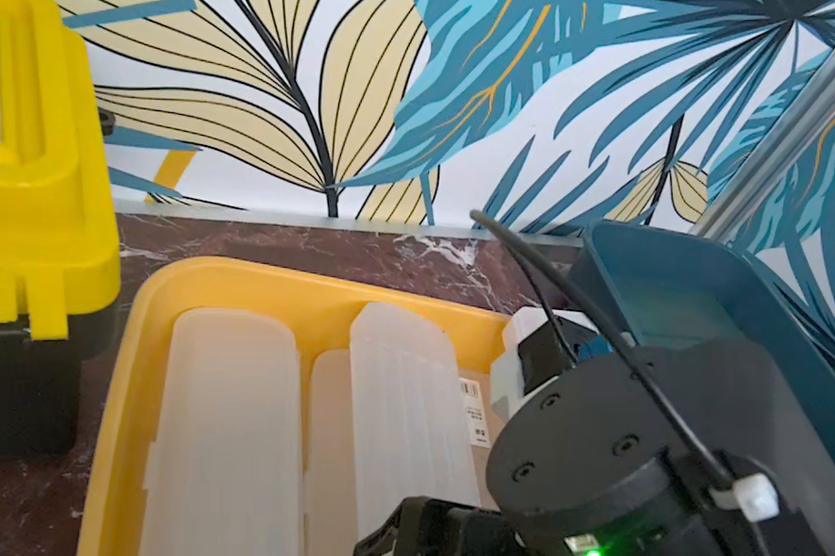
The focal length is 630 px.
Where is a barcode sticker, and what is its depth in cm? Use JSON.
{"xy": [471, 384], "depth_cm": 46.9}
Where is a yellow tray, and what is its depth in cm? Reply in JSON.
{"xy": [308, 302], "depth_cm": 41.9}
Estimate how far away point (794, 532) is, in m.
0.128
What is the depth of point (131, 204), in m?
0.517
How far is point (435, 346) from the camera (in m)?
0.446
